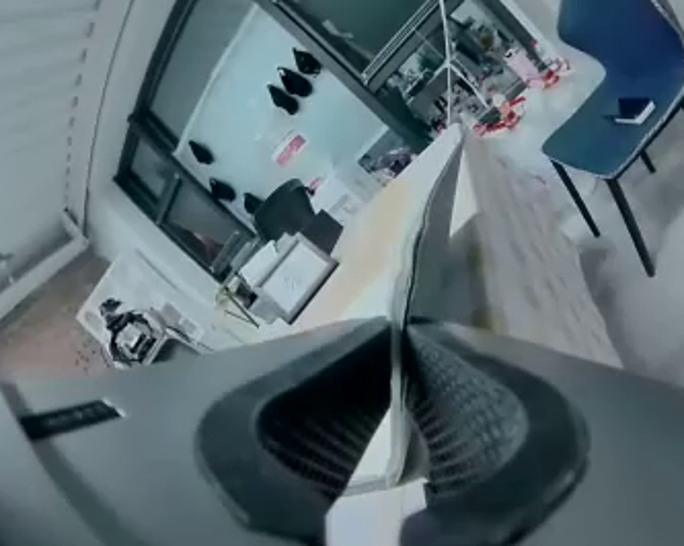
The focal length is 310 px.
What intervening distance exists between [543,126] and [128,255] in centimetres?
397.2

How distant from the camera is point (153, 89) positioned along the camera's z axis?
2322mm

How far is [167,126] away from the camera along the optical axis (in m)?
2.58

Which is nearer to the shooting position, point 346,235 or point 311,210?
point 346,235

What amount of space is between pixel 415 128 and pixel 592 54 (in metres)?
1.22

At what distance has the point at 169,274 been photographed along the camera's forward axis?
133.25 inches

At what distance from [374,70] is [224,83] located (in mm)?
1216

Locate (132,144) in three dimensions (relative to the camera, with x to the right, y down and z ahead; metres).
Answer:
(-2.243, -1.160, 2.846)

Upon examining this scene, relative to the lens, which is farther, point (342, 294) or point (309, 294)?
point (309, 294)

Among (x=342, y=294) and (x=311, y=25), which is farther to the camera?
(x=311, y=25)

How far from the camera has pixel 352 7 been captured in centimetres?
144.6

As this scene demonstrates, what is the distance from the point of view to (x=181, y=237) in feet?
11.26

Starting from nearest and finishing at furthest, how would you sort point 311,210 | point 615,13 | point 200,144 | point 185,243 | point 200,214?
1. point 615,13
2. point 311,210
3. point 200,144
4. point 200,214
5. point 185,243

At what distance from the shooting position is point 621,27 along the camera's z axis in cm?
41.4

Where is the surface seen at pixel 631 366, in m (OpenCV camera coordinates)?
(0.728, 0.311, 0.635)

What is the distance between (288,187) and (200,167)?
1.86 meters

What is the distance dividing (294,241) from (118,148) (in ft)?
10.74

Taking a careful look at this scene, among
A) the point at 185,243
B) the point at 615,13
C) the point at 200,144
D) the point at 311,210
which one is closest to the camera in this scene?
the point at 615,13

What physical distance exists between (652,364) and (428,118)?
175.0 cm

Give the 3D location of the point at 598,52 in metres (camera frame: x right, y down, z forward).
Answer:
(0.781, -0.627, 0.571)

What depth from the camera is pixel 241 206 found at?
9.135ft

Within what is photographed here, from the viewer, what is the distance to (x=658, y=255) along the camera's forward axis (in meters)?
0.67

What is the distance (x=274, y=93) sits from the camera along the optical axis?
1.93 m
